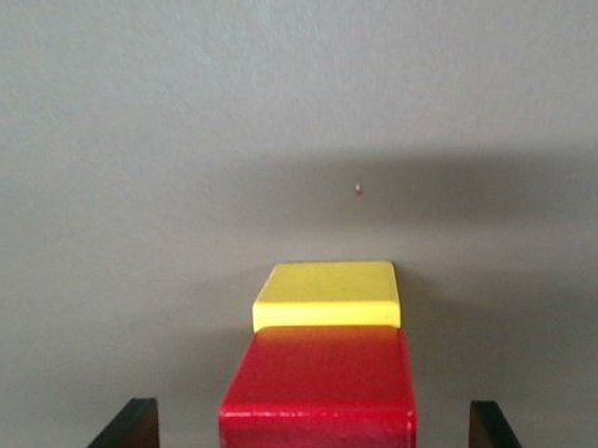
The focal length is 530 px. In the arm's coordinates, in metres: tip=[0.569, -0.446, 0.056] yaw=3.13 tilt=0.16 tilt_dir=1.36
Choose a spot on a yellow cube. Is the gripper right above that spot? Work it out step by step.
Yellow cube: at (324, 296)
Going straight down, the gripper lands at: (315, 412)
Gap right in the image ~ 0.002 m
Gap up in the image ~ 0.027 m
Image right, in the arm's axes = (cos(yaw), sin(yaw)) = (cos(3.13), sin(3.13)) = (-1.000, 0.012)
Image up, in the arm's axes = (-sin(yaw), cos(yaw)) = (-0.012, -1.000)
Move = gap right * image right + gap up * image up = 0.002 * (-1.000, 0.012) + 0.027 * (-0.012, -1.000) = (-0.002, -0.027) m
Target = tip + move = (0.569, -0.446) + (-0.002, -0.027) = (0.567, -0.473) m
Distance to move = sqrt((-0.002)**2 + (-0.027)**2) = 0.027 m
Lined up (within 0.02 m)? 0.027 >= 0.02, so no
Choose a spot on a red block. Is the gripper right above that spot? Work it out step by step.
Red block: at (318, 425)
Going straight down, the gripper lands at: (315, 412)
Gap right in the image ~ 0.004 m
Gap up in the image ~ 0.015 m, ignoring height (the point only appears below the landing spot because of the viewpoint)
Image right, in the arm's axes = (cos(yaw), sin(yaw)) = (cos(3.13), sin(3.13)) = (-1.000, 0.012)
Image up, in the arm's axes = (-sin(yaw), cos(yaw)) = (-0.012, -1.000)
Move = gap right * image right + gap up * image up = 0.004 * (-1.000, 0.012) + 0.015 * (-0.012, -1.000) = (-0.004, -0.015) m
Target = tip + move = (0.569, -0.446) + (-0.004, -0.015) = (0.565, -0.461) m
Distance to move = sqrt((-0.004)**2 + (-0.015)**2) = 0.016 m
Lined up (within 0.02 m)? 0.016 < 0.02, so yes
